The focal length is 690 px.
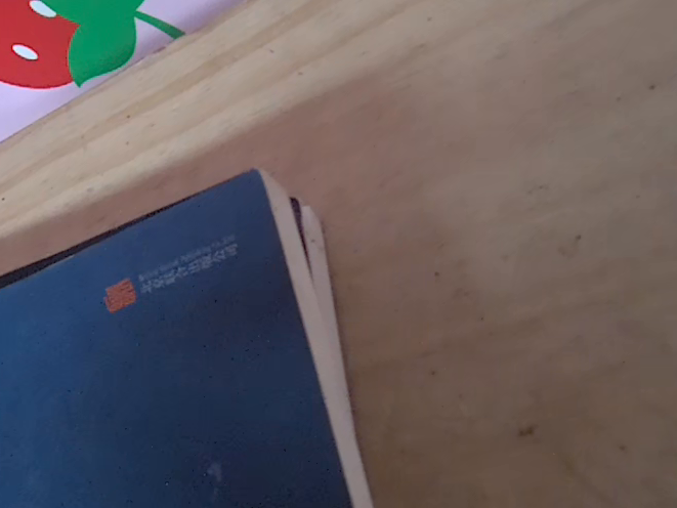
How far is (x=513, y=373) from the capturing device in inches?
5.66

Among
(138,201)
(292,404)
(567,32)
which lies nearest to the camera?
(292,404)

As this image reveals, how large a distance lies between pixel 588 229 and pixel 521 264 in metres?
0.01

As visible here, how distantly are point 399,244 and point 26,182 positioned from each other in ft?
0.44

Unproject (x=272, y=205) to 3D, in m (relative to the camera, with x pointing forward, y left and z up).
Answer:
(0.136, 0.014, 0.009)

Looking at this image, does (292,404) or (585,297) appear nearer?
(292,404)

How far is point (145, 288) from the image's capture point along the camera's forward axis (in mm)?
138

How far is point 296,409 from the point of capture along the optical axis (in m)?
0.12

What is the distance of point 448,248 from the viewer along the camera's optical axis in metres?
0.16

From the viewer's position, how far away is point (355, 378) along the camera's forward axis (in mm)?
153

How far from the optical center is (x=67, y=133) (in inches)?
8.71

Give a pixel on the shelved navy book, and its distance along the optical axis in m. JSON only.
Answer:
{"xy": [69, 497], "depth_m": 0.130}

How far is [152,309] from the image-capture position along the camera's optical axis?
0.448 ft

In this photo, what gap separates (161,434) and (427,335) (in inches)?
2.28

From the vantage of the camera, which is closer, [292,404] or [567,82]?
[292,404]

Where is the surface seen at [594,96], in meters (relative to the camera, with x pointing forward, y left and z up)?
(0.162, -0.048, 0.030)

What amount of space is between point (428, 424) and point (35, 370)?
3.26 inches

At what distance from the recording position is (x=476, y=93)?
0.564 ft
